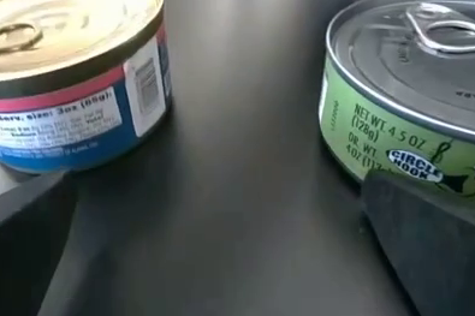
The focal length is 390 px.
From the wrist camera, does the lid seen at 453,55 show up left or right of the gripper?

right

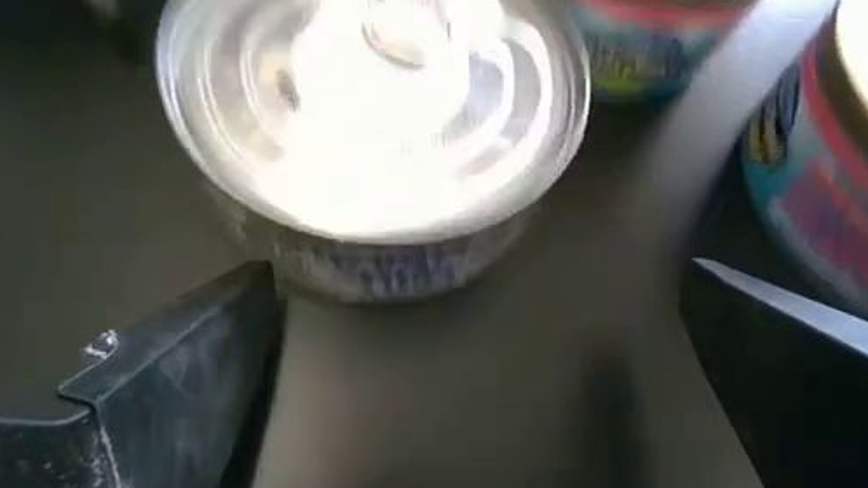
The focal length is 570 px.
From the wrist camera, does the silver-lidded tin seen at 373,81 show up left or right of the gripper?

left

